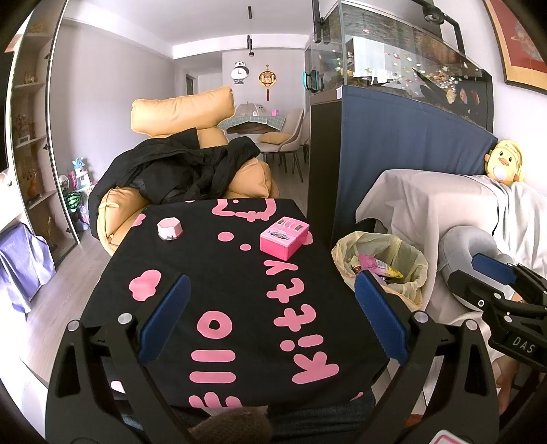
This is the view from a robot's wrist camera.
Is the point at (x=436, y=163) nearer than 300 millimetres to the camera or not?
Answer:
no
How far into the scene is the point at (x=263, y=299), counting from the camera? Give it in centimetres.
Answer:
approx. 35.4 centimetres
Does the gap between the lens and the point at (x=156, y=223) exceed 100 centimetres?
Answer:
no
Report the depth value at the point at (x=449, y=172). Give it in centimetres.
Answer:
approx. 64.7 centimetres
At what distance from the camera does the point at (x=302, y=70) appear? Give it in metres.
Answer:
approx. 3.693 metres
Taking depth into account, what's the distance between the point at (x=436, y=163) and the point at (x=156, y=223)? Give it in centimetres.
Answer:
approx. 103.6 centimetres
